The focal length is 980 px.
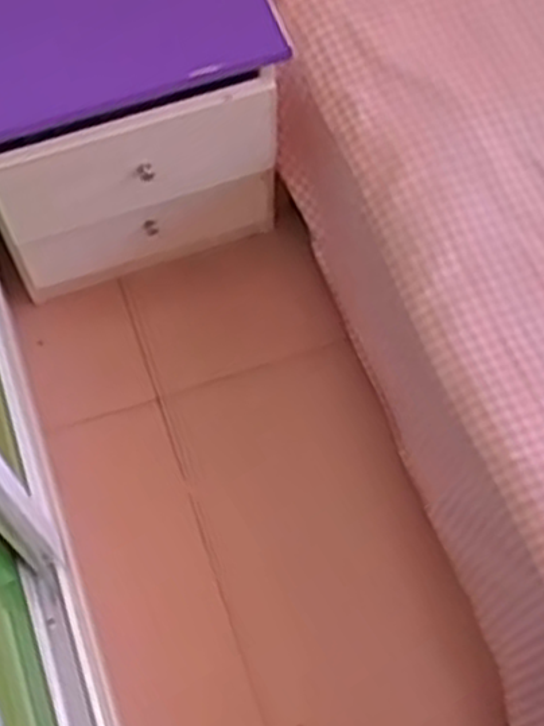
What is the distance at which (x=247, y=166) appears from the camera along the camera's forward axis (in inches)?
49.39

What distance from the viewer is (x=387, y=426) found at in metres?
1.337

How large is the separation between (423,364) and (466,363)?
0.060 m

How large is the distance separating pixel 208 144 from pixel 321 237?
287 mm

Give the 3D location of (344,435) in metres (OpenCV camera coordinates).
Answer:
(0.099, 0.102, 1.343)

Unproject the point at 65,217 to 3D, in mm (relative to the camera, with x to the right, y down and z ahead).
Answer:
(-257, -179, 1225)

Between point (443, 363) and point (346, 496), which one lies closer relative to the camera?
point (443, 363)

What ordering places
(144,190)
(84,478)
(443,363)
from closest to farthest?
1. (443,363)
2. (144,190)
3. (84,478)

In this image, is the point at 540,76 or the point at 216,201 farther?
the point at 216,201

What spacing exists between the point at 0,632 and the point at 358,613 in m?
0.463

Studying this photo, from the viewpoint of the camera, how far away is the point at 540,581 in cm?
100.9

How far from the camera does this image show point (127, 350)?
1464 mm

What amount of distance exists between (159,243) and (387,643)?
2.100 ft

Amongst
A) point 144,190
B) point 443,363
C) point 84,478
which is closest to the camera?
point 443,363

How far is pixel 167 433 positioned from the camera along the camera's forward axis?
139.3cm

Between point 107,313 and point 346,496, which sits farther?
point 107,313

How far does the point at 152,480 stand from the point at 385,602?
36.4 centimetres

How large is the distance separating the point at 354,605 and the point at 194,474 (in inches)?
11.23

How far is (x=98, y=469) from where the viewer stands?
4.528ft

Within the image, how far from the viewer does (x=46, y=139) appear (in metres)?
1.201

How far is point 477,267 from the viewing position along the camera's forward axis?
1.158 meters

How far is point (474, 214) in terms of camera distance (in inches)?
46.41

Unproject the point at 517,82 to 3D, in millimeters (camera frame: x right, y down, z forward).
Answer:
(305, -346, 1253)
